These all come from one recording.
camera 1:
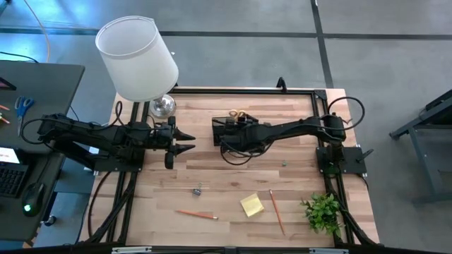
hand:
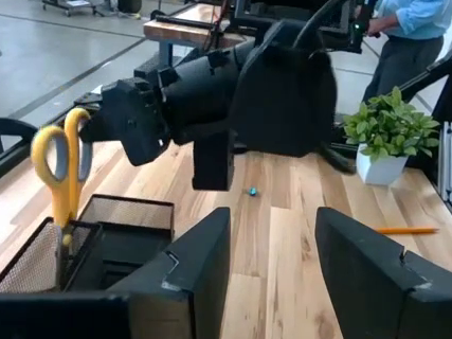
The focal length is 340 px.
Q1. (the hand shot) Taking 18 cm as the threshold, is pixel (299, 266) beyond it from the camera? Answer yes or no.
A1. Yes

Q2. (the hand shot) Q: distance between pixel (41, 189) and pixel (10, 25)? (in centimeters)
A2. From pixel (41, 189) to pixel (10, 25) it is 492.6 cm.

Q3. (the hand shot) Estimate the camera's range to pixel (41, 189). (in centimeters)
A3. The camera sees pixel (41, 189) at a depth of 52.1 cm.

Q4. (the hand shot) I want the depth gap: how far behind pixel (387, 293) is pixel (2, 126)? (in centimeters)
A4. Relative to pixel (387, 293), pixel (2, 126) is further back by 52.9 cm.

